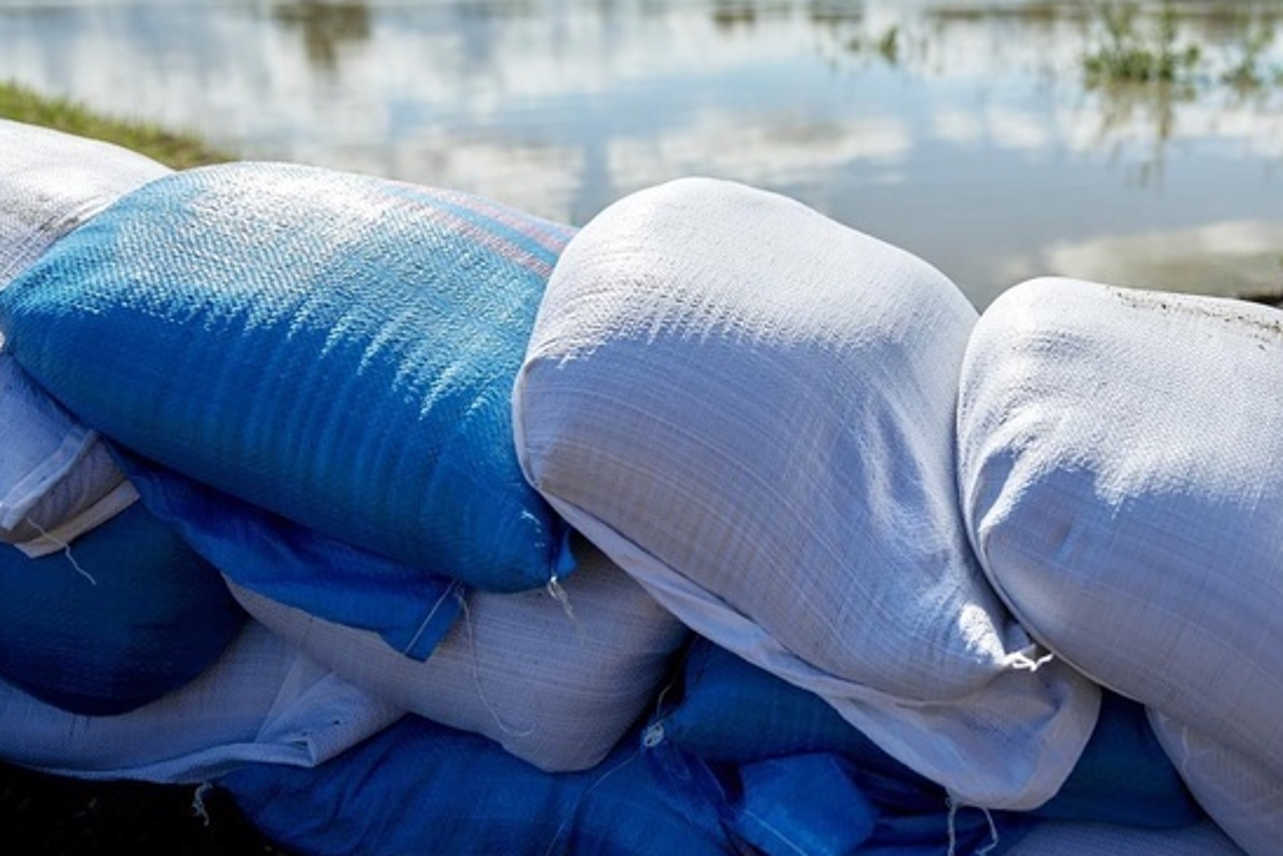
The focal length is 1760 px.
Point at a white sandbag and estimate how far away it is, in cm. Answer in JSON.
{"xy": [1251, 589], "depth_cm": 105.1}
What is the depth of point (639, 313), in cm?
111.7
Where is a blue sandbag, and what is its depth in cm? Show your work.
Pixel: (310, 355)
Endpoints: (43, 256), (564, 528)
Size in the image = sqrt((564 - 43)^2 + (528 - 256)^2) = 588 px
True size ≈ 39.6 cm
Depth = focal length * true size / size in the image = 1760 * 39.6 / 588 = 118.5 cm
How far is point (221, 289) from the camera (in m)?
1.204
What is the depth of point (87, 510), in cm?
124.0
